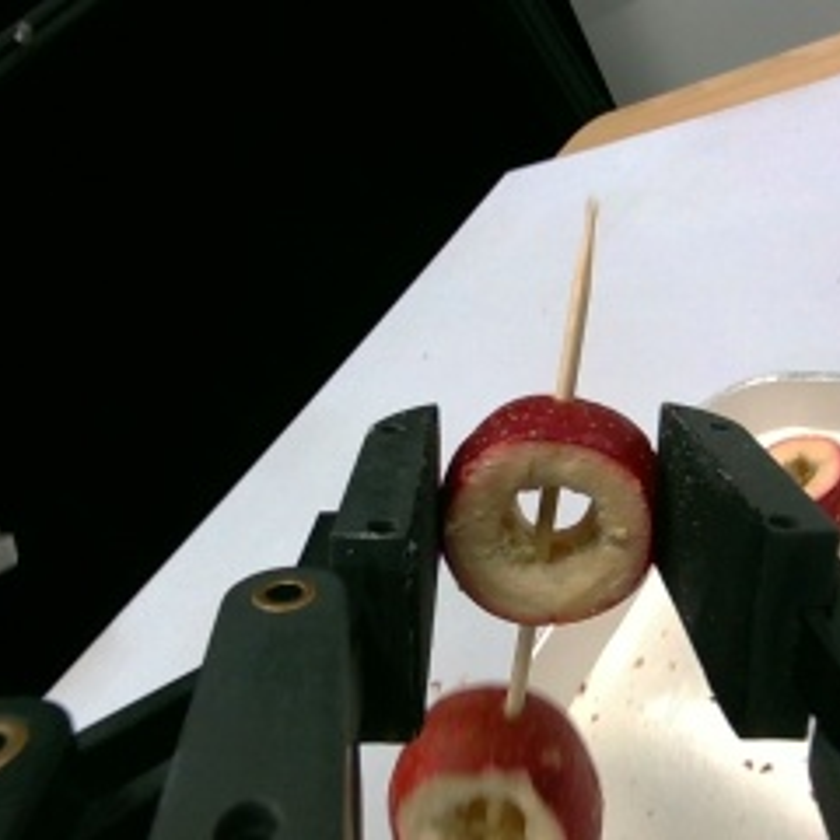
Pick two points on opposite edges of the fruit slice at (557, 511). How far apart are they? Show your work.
True size ≈ 2.3 cm
Opposite edges: (447, 504), (650, 518)
Size in the image = √((650 − 447)² + (518 − 504)²) = 203 px
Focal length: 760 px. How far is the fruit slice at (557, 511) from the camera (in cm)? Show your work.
Distance from the camera = focal length × true size / size in the image = 760 × 2.3 / 203 = 8.6 cm
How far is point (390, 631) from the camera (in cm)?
7.2
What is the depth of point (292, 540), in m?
0.404
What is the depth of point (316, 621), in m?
0.065
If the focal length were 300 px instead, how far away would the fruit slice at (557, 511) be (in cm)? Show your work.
Distance from the camera = focal length × true size / size in the image = 300 × 2.3 / 203 = 3.4 cm
